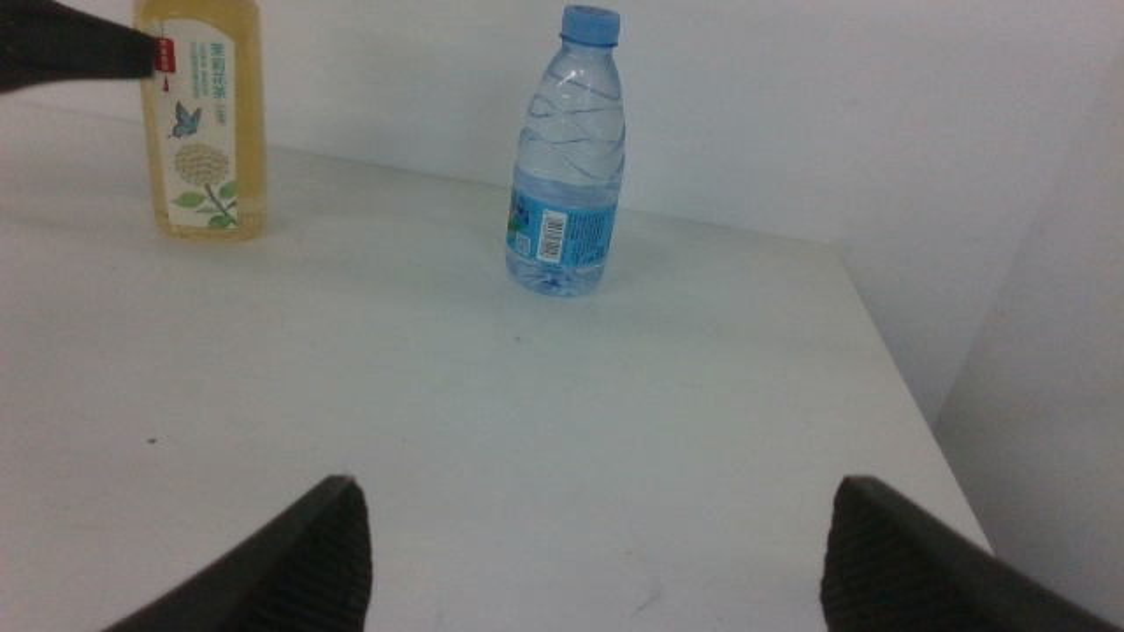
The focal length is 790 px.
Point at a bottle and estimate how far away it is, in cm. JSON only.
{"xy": [571, 137], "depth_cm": 44.5}
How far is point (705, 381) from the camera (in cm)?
44.3
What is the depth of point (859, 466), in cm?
39.9
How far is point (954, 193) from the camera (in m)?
0.626
